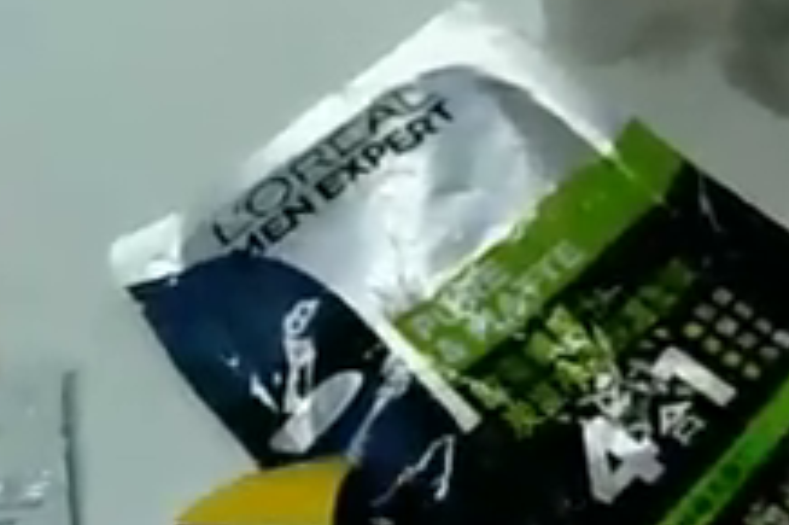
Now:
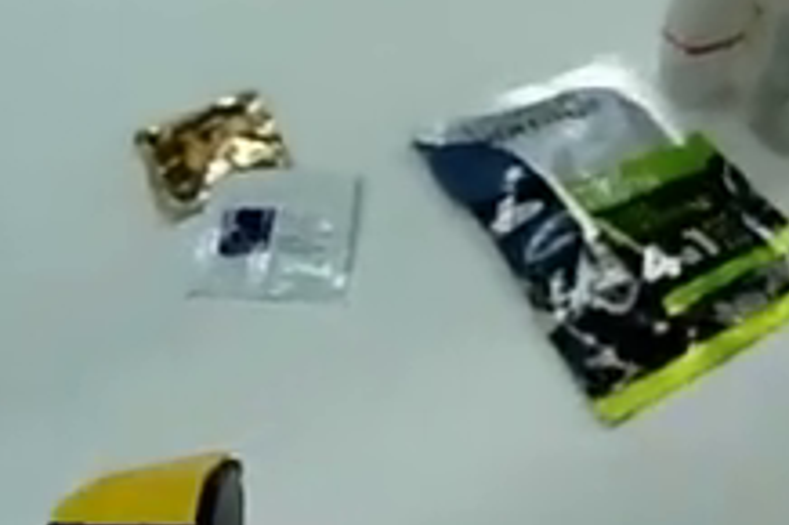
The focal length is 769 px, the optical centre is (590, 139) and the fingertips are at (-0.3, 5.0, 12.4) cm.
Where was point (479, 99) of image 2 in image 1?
[239, 167]
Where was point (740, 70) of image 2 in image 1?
out of view
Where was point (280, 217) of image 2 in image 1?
out of view
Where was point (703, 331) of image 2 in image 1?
out of view
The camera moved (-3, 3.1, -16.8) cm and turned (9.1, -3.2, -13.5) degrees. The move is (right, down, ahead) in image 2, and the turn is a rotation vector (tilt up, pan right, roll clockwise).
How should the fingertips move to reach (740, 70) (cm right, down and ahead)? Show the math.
Match in image 1: out of view, so can't triangulate
Depth ≈ 36.7 cm
Right of the camera = (x − centre x) × depth / focal length = (740 − 590) × 36.7 / 769 = 7.2 cm
Down from the camera = (y − centre y) × depth / focal length = (70 − 139) × 36.7 / 769 = -3.3 cm
From the fingertips = (right, down, depth) − fingertips = (7.2, -3.3, 36.7) − (-0.3, 5.0, 12.4) = (7.5, -8.3, 24.3) cm
Between the fingers? no
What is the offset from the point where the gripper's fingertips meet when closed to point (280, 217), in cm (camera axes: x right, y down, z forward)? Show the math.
Match in image 1: out of view, so can't triangulate
Depth ≈ 28.8 cm
Right of the camera ≈ -12.4 cm
Down from the camera ≈ 3.1 cm
From the fingertips = (right, down, depth) − fingertips = (-12.4, 3.1, 28.8) − (-0.3, 5.0, 12.4) = (-12.1, -1.9, 16.4) cm
Between the fingers? no
